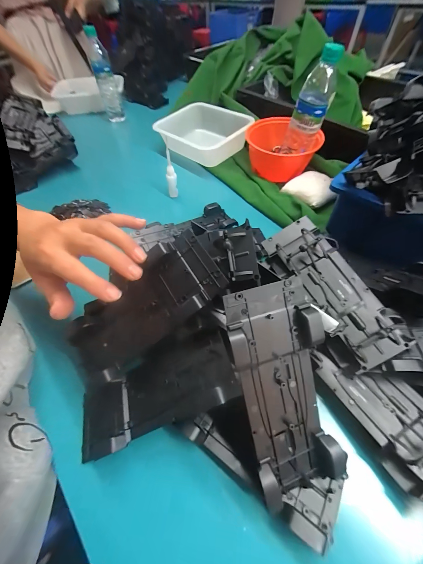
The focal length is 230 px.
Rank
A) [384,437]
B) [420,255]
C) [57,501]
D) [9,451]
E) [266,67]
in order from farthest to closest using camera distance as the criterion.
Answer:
[266,67], [57,501], [420,255], [384,437], [9,451]

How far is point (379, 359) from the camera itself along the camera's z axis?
245 millimetres

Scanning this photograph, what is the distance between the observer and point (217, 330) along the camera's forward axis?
0.742 ft

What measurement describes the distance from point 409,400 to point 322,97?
501 millimetres

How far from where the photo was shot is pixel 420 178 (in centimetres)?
28.6

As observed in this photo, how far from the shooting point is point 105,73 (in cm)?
67.3

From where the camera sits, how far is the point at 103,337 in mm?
262

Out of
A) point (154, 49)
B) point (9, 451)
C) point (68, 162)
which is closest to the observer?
point (9, 451)

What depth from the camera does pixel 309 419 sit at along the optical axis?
215 millimetres

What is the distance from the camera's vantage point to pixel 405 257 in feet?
1.074

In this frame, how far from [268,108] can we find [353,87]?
21.9 cm

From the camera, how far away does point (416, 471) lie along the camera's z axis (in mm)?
211

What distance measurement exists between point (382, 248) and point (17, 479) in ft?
1.592

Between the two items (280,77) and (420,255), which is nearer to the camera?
(420,255)

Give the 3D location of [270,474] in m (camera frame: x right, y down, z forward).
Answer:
(0.051, 0.165, 0.196)

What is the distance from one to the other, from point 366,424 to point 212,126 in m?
0.750

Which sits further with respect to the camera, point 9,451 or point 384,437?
point 384,437

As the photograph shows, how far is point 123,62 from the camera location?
83.7 centimetres

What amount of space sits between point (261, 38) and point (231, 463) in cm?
103.8

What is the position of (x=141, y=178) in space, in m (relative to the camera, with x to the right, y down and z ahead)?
(-0.231, -0.343, 0.759)

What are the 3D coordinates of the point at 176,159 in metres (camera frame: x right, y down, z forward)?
(-0.097, -0.339, 0.631)

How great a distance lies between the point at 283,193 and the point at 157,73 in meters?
0.747

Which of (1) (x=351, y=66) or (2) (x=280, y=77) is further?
(2) (x=280, y=77)
